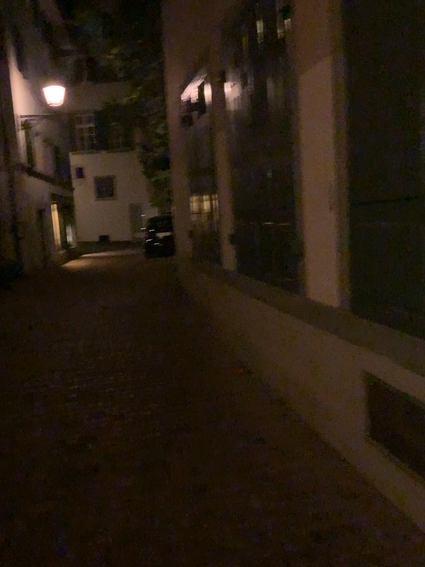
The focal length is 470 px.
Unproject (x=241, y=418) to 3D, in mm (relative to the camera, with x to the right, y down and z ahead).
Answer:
(208, 989, 3293)

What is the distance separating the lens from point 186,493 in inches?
96.7

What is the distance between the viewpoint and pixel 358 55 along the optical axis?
2250mm

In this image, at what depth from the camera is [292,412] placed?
130 inches

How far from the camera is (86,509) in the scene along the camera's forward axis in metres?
2.41

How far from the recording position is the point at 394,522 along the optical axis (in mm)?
2104

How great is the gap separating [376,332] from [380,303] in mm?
155

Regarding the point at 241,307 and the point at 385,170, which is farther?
the point at 241,307

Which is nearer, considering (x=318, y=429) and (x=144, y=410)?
(x=318, y=429)

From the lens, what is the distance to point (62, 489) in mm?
2602

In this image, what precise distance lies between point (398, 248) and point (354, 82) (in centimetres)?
86

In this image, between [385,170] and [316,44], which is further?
[316,44]

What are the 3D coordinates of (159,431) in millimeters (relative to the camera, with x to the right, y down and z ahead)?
(-354, 1049, 3193)

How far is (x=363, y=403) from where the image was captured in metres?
2.50

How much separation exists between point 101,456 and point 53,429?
0.60 meters

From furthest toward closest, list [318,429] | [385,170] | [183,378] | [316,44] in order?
[183,378] → [318,429] → [316,44] → [385,170]

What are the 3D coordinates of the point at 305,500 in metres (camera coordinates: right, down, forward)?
(0.46, 1.10, 2.31)

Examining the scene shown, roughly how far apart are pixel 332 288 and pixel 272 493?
3.90ft

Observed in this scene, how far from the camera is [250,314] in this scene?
167 inches

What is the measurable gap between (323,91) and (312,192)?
22.7 inches

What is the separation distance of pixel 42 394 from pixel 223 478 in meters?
2.06

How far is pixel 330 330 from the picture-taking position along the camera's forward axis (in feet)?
9.17

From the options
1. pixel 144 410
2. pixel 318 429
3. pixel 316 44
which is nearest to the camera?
pixel 316 44
